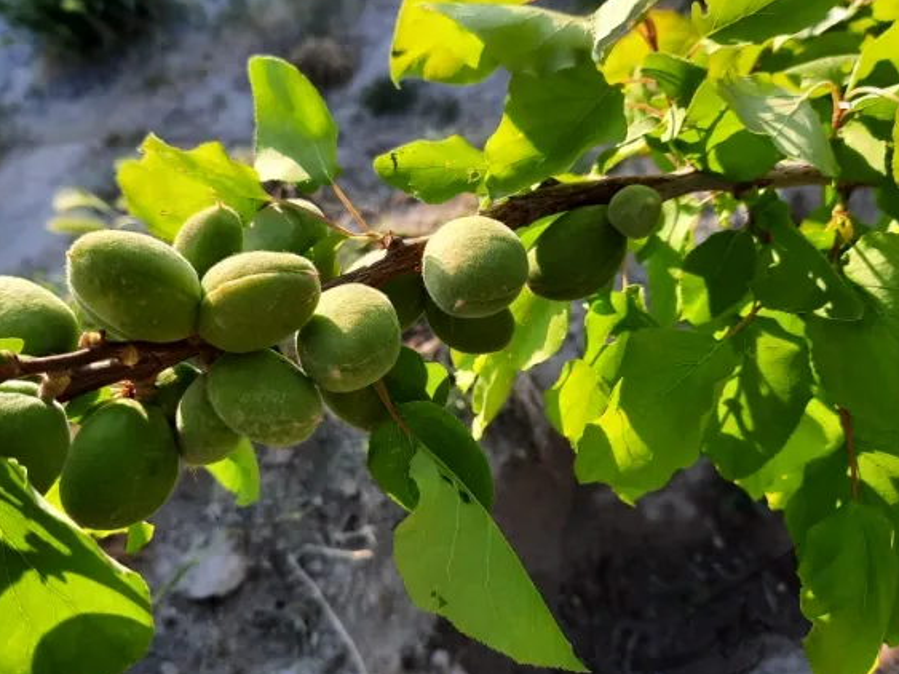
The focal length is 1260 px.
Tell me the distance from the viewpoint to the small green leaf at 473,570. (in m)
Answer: 0.281 m.
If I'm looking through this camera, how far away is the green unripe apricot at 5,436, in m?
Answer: 0.276 m.
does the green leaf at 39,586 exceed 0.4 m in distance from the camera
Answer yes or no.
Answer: No.
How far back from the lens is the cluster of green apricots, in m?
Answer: 0.286 m.
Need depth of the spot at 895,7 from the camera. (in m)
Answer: 0.426 m.
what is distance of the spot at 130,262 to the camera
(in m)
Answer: 0.274 m.
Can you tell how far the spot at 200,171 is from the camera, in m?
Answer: 0.345 m.
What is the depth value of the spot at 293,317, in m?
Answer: 0.287 m.
